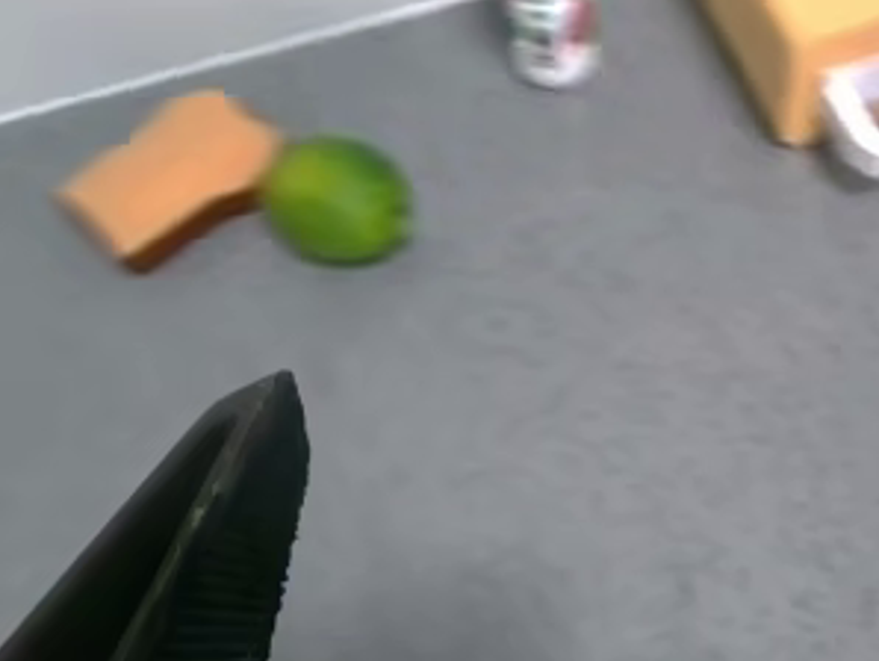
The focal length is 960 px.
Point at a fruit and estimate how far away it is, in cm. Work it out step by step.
Pixel: (337, 190)
Edges: (261, 200), (408, 200)
Span in pixels = 408 − 261 = 147 px
Physical span ≈ 7.8 cm
Depth = focal length × physical span ÷ span in pixels = 960 × 7.8 ÷ 147 = 50.9 cm
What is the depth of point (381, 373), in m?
0.502
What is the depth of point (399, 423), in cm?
48.6
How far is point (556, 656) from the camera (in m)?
0.425
